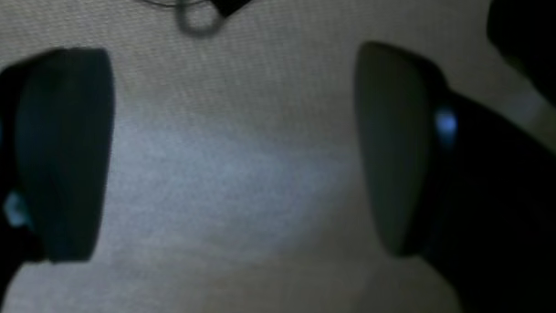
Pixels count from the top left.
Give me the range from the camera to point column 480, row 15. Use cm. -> 61.8 centimeters
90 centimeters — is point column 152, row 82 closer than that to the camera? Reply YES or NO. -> YES
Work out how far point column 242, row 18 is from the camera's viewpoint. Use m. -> 0.551 meters
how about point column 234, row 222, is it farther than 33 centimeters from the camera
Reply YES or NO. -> YES
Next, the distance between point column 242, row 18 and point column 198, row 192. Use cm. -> 26.1 centimeters
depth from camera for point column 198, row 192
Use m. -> 0.698 meters
